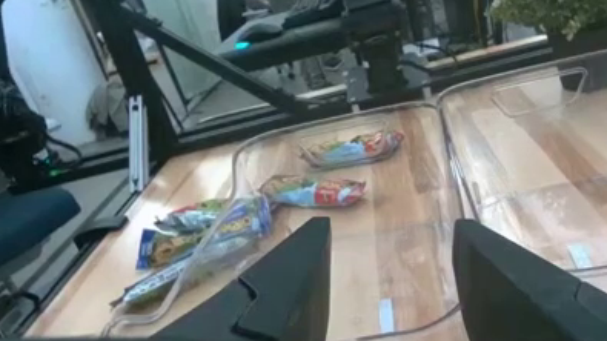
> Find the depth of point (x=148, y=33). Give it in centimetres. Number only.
72.6
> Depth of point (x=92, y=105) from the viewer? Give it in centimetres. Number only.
441.8
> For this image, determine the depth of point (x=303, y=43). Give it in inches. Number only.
44.9
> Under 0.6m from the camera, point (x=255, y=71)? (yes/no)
No
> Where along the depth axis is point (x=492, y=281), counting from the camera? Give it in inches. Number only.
3.2
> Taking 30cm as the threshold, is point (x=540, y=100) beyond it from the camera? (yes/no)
Yes
